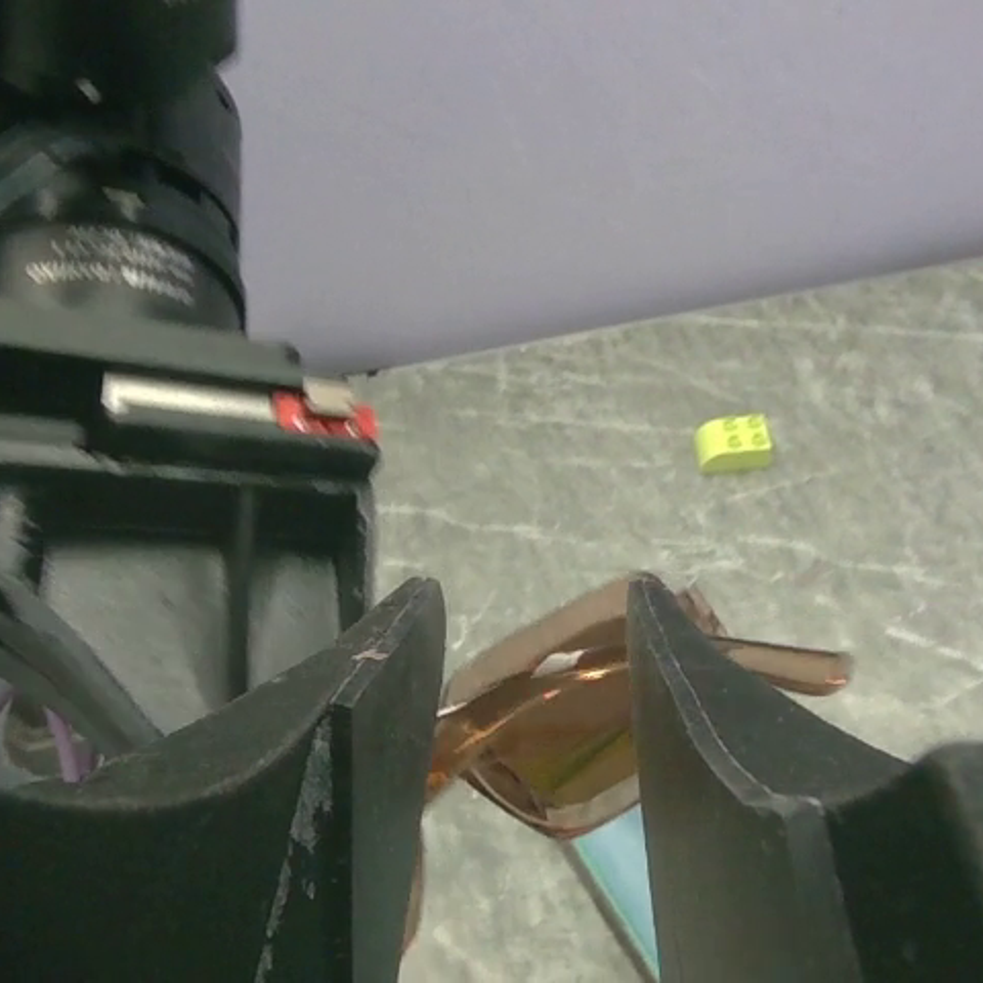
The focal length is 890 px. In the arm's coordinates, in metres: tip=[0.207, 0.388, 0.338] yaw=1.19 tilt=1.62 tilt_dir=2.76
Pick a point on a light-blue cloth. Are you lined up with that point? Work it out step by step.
Light-blue cloth: pixel (621, 869)
Going straight down, the gripper lands at: (547, 697)
Error right in the picture ~ 0.006 m
Error up in the picture ~ 0.070 m, ignoring height (the point only appears below the landing spot because of the viewpoint)
Picture right, in the arm's axes = (cos(yaw), sin(yaw)) = (cos(1.19), sin(1.19)) = (0.372, 0.928)
Picture up, in the arm's axes = (-sin(yaw), cos(yaw)) = (-0.928, 0.372)
Move = error right * picture right + error up * picture up = 0.006 * (0.372, 0.928) + 0.070 * (-0.928, 0.372) = (-0.063, 0.032) m
Target = tip + move = (0.207, 0.388) + (-0.063, 0.032) = (0.144, 0.420) m
Length of the move = sqrt((-0.063)**2 + 0.032**2) = 0.071 m
Lined up (within 0.02 m)? 0.071 >= 0.02, so no
